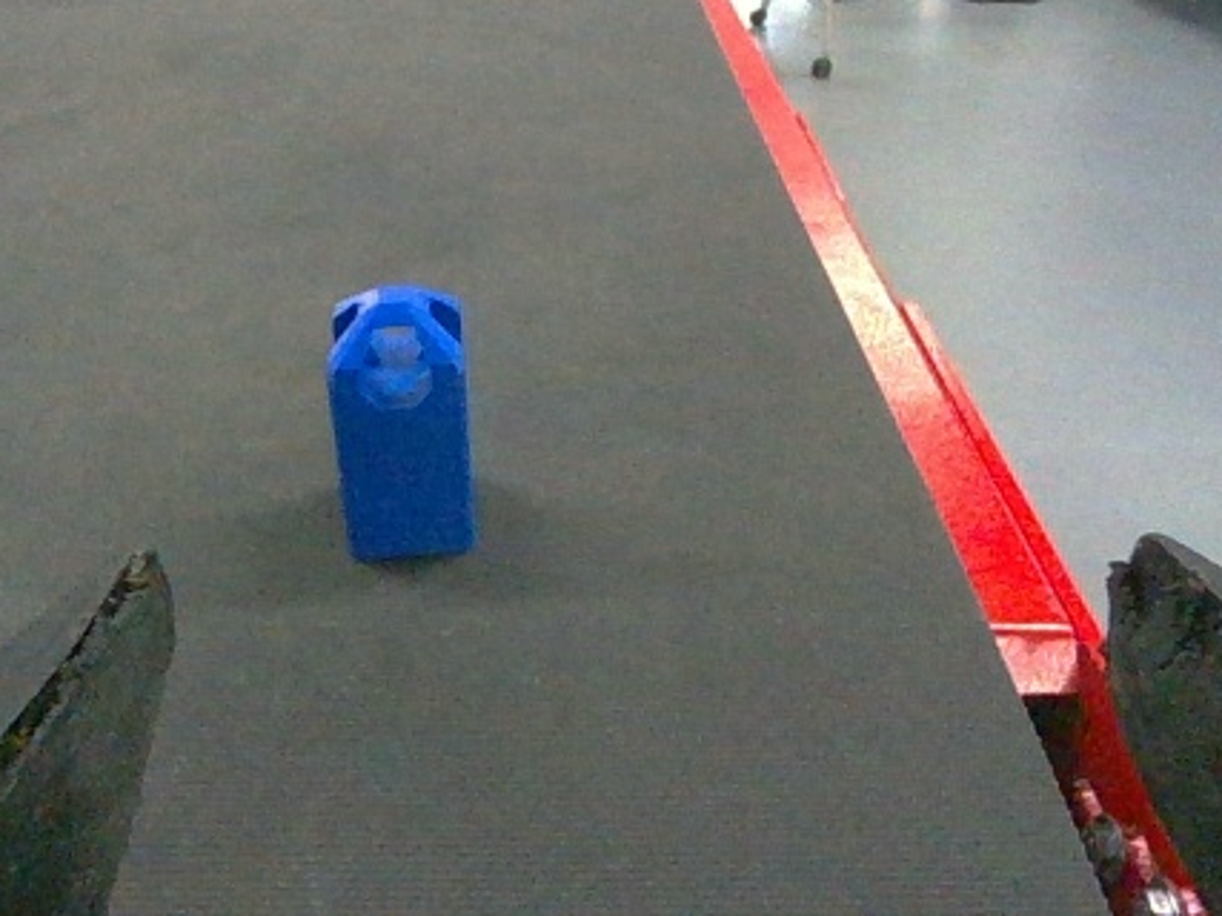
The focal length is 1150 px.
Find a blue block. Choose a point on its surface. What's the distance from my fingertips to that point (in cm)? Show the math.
Where the fingertips would meet: pixel (629, 594), depth ≈ 10.1 cm
Blue block: pixel (402, 427), depth ≈ 38.5 cm
Ahead = object depth - fingertip depth = 38.5 - 10.1 = 28.4 cm
Right of the fingertips ≈ -5.1 cm
Down from the fingertips ≈ 0.8 cm
Distance = sqrt(ahead^2 + right^2 + down^2) = sqrt(28.4^2 + (-5.1)^2 + 0.8^2) = 28.9 cm
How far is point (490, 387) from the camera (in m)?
0.516
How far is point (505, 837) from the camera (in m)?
0.321
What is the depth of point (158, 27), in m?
1.013
